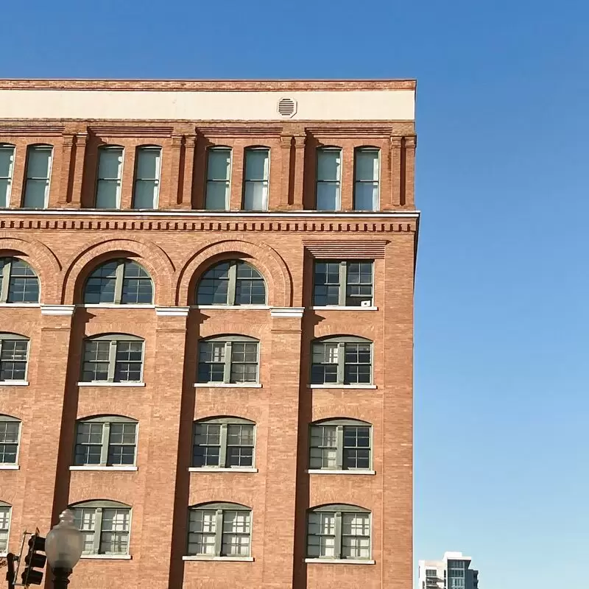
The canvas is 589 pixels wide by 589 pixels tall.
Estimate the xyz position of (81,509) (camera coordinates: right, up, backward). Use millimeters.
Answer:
(-7733, -7813, -39812)

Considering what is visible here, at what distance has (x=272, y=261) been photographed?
139 feet

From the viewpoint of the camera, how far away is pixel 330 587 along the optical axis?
3847cm

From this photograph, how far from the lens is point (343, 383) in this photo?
134ft

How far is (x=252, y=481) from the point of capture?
39750mm

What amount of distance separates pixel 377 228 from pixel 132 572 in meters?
15.8

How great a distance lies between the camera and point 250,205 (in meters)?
43.8

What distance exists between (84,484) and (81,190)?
11703 millimetres

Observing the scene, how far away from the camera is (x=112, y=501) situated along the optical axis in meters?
39.8

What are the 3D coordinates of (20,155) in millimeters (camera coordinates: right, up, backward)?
(-11091, 5628, -44500)

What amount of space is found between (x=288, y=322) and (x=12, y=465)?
11.5 m

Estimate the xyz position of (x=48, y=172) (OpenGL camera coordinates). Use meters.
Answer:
(-9.98, 4.94, -44.47)

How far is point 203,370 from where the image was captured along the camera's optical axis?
4144 cm

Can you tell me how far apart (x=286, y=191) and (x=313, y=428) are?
9515 millimetres

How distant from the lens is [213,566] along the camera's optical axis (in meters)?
38.8

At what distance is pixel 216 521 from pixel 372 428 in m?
6.59

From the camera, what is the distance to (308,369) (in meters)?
41.2

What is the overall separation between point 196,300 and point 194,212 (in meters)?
3.50
